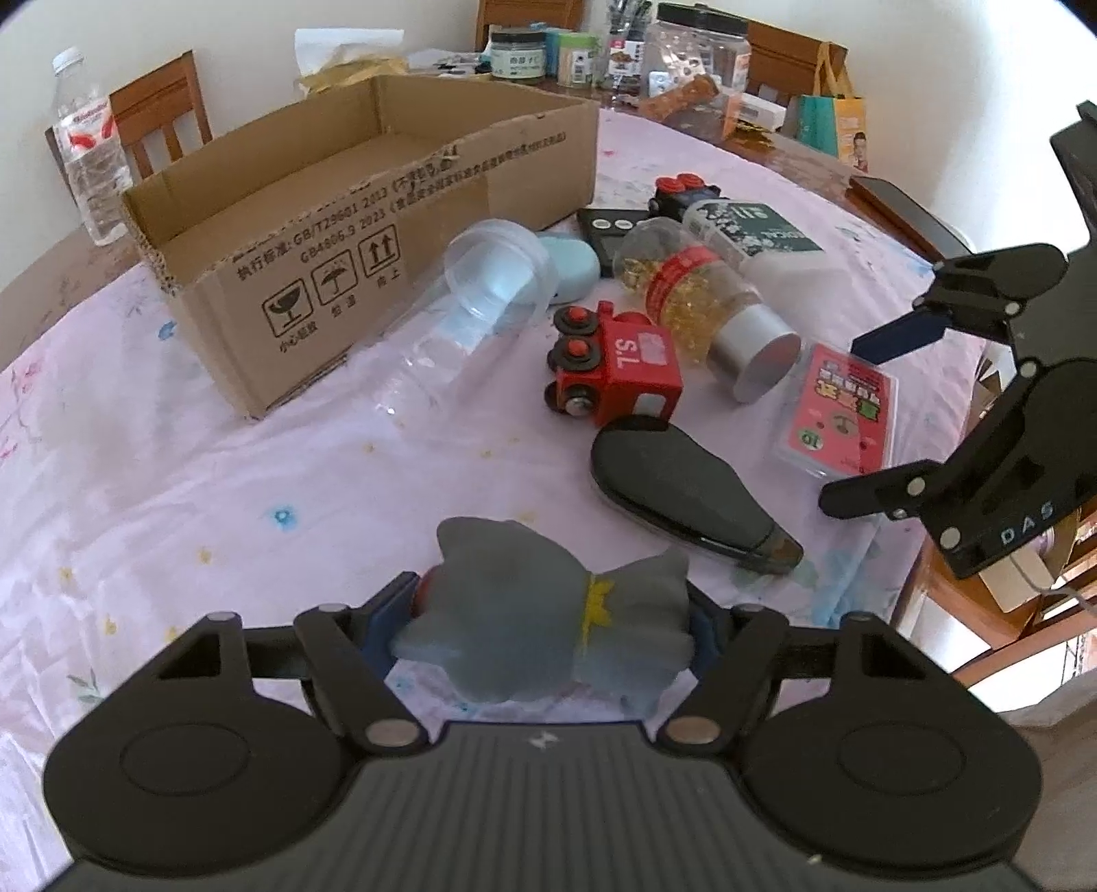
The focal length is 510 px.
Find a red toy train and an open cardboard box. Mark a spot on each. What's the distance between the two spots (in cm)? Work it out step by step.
Red toy train: at (613, 363), depth: about 18.5 cm
Open cardboard box: at (357, 227), depth: about 18.3 cm
Gap across the image: about 11.7 cm
Depth gap = 18.5 - 18.3 = 0.2 cm
Total distance = sqrt(gap across the image^2 + depth gap^2) = sqrt(11.7^2 + 0.2^2) = 11.7 cm
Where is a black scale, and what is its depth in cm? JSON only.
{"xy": [607, 232], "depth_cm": 27.6}
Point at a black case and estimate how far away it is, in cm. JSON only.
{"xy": [685, 491], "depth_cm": 17.2}
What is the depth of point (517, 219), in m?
0.257
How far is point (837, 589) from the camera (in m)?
0.161
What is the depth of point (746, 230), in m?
0.227
